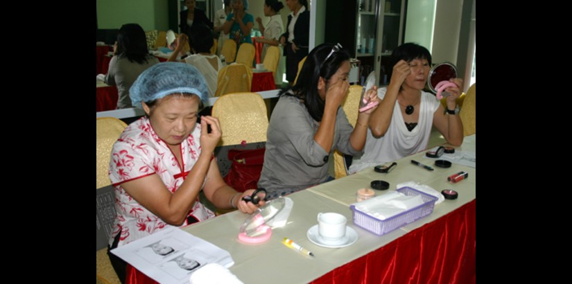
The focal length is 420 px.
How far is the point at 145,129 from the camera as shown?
4.79ft

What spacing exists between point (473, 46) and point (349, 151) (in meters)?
4.55

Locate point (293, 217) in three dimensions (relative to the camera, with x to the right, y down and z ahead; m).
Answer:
(0.02, 0.24, 1.33)

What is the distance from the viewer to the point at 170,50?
3.15m

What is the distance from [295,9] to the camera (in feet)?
13.7

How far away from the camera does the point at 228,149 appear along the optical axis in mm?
2248

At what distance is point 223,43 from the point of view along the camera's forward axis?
366 centimetres

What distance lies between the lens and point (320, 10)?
5102 millimetres

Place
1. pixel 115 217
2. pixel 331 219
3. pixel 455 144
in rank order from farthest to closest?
pixel 455 144 → pixel 115 217 → pixel 331 219

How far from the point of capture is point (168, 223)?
149cm

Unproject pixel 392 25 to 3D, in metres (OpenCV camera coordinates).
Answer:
(1.46, -1.60, 5.76)

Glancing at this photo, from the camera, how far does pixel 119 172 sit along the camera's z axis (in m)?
1.37

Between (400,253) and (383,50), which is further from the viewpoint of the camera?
(383,50)

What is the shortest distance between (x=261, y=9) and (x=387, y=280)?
324 centimetres

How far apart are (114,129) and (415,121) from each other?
152 cm

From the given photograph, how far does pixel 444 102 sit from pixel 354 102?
0.66m

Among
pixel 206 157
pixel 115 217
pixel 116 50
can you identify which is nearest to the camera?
pixel 206 157

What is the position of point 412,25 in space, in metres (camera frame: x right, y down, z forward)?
(1.80, -1.65, 5.95)

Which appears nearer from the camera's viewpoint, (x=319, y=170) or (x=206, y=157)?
(x=206, y=157)

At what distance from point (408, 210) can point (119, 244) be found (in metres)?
0.97

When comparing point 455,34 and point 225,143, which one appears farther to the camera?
point 455,34

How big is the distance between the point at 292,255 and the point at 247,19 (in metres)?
3.10

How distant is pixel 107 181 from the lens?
1.71 m
